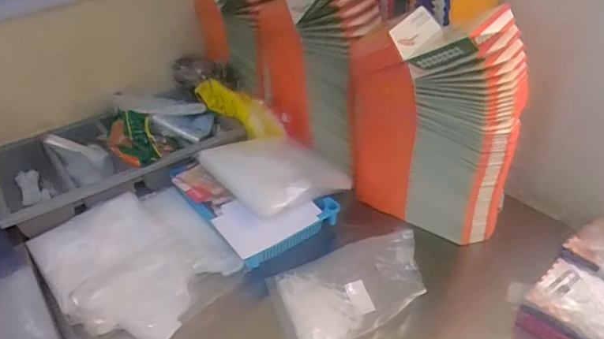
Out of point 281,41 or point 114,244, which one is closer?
point 114,244

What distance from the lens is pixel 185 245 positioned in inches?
31.55

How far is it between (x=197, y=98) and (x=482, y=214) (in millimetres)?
626

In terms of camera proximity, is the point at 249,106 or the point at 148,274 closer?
the point at 148,274

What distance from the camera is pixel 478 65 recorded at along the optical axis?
0.653 meters

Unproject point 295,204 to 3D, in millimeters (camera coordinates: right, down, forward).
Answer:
(-12, 59, 809)

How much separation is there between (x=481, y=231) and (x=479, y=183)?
0.110m

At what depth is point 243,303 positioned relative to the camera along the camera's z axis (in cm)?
80.6

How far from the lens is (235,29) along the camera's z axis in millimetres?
1102

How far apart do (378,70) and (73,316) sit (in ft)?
1.902

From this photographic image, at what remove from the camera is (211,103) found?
105.9cm

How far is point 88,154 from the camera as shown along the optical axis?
1000mm

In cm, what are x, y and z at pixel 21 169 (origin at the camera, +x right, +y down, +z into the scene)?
(-61.1, 0.1, 102.3)

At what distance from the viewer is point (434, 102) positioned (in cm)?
72.5

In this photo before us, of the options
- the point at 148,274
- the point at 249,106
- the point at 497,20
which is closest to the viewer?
the point at 497,20

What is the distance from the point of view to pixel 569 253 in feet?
2.428

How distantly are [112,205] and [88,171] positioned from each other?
0.441ft

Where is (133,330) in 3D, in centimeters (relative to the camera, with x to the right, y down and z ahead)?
(-24.7, 23.7, 68.6)

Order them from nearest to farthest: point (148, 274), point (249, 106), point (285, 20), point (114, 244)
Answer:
point (148, 274)
point (114, 244)
point (285, 20)
point (249, 106)

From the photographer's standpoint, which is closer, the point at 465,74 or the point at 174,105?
the point at 465,74

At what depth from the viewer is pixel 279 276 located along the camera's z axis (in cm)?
79.1

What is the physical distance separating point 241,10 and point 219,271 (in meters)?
0.555

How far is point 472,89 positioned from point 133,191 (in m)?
0.633
